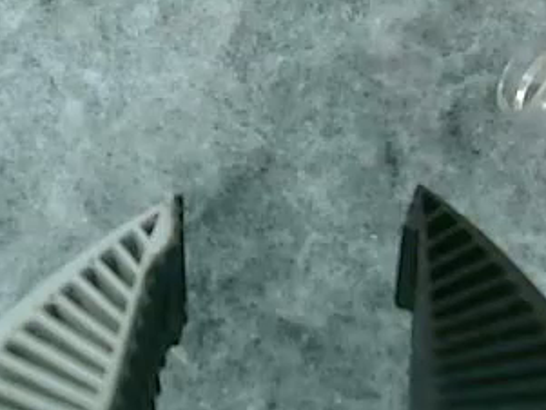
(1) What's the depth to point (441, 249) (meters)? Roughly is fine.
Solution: 0.13 meters.
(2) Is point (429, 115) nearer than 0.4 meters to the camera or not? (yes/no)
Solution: Yes.
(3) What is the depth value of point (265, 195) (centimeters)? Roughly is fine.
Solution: 18 centimeters.
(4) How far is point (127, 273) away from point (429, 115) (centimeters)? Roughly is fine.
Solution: 9 centimeters.
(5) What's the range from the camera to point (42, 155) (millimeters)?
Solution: 168 millimeters.
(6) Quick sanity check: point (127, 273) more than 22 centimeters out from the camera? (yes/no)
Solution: No.
